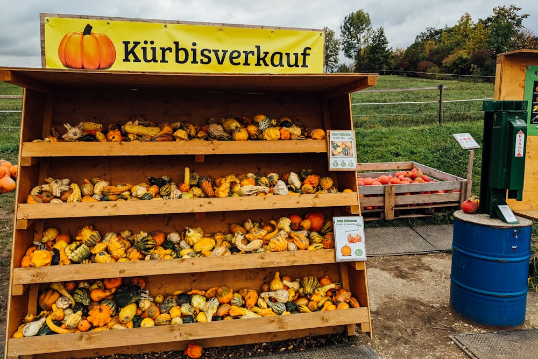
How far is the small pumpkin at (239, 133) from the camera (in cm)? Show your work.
Endpoints: (231, 134), (248, 134)
Actual span ≈ 15.1 cm
Apparent span = 248 - 231 = 17 px
Focal length ≈ 410 px
Distance = focal length · actual span / apparent span = 410 · 15.1 / 17 = 364.2 cm
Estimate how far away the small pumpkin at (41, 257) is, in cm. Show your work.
Endpoints: (31, 258), (52, 258)
Actual span ≈ 17.8 cm
Apparent span = 52 - 31 = 21 px
Distance = focal length · actual span / apparent span = 410 · 17.8 / 21 = 347.5 cm
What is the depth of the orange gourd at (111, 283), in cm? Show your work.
Endpoints: (103, 283), (122, 282)
Actual span ≈ 17.1 cm
Apparent span = √((122 - 103)² + (283 - 282)²) = 19 px
Distance = focal length · actual span / apparent span = 410 · 17.1 / 19 = 369.0 cm
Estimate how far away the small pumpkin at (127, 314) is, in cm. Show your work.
Endpoints: (135, 303), (121, 323)
Actual span ≈ 20.7 cm
Apparent span = √((135 - 121)² + (323 - 303)²) = 24 px
Distance = focal length · actual span / apparent span = 410 · 20.7 / 24 = 353.6 cm
